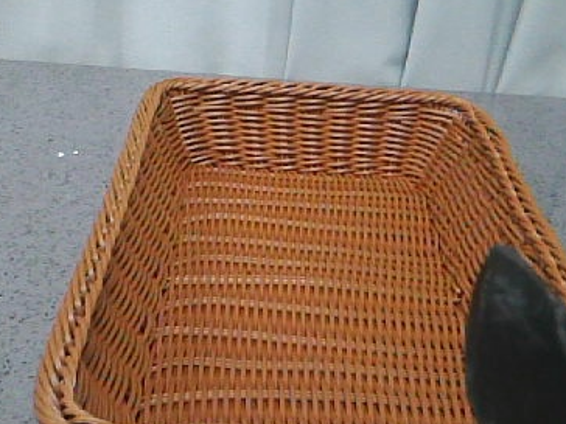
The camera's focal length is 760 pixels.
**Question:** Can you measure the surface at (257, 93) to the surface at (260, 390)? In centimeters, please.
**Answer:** 24.1 centimeters.

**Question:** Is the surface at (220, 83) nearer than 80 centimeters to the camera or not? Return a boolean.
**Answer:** True

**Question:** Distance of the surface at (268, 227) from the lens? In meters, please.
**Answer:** 0.496 meters.

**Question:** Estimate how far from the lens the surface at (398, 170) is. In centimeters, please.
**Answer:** 56.6 centimeters.

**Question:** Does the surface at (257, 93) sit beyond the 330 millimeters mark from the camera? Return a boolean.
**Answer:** True

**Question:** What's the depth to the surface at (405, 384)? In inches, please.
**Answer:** 15.4 inches.

